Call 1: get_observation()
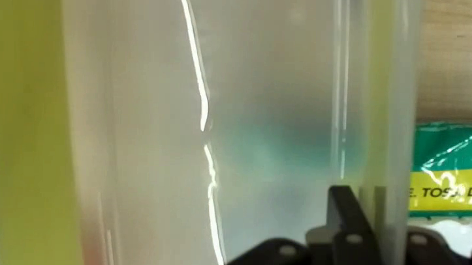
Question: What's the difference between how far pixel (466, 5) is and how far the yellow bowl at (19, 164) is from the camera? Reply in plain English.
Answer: 54 millimetres farther.

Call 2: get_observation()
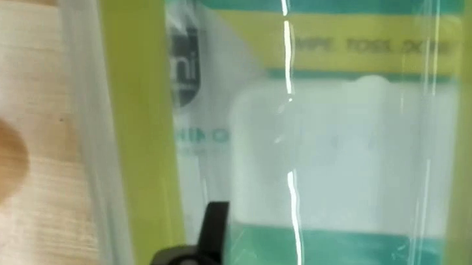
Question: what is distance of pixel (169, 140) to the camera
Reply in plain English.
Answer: It's roughly 200 millimetres from the lens.

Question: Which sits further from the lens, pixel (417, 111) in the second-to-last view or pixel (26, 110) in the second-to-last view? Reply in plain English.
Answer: I'd go with pixel (417, 111) in the second-to-last view.

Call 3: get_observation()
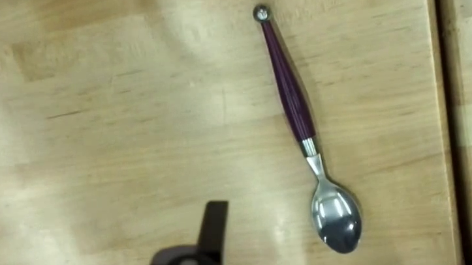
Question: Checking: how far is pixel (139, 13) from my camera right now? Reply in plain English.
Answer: That's 316 millimetres.

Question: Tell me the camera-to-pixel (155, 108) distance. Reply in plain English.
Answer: I'd estimate 327 millimetres.

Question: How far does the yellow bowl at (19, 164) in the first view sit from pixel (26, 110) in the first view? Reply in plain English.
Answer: Roughly 22 millimetres.

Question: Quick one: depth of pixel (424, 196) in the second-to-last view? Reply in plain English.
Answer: 187 millimetres, roughly.

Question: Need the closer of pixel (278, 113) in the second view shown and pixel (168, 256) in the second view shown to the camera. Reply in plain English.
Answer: Should be pixel (168, 256) in the second view shown.

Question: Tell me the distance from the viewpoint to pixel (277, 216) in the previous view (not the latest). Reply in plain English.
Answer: About 196 millimetres from the camera.

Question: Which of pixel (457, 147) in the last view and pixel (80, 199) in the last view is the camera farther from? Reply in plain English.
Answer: I'd go with pixel (80, 199) in the last view.

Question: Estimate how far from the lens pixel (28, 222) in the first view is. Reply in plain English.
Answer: Close to 199 millimetres.

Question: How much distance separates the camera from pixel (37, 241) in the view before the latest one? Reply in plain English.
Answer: It's 272 millimetres away.

